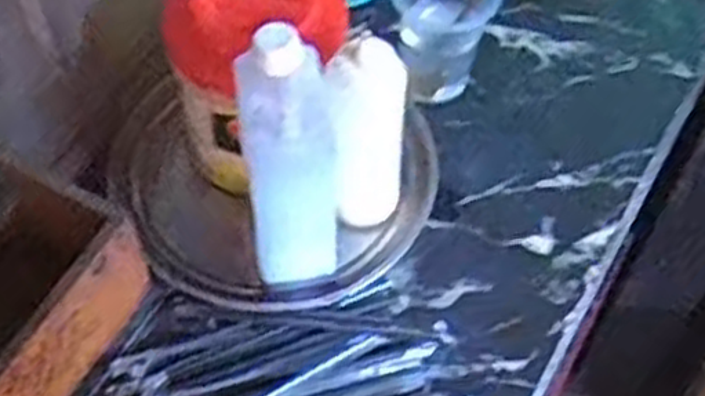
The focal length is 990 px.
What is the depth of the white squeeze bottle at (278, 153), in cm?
75.2
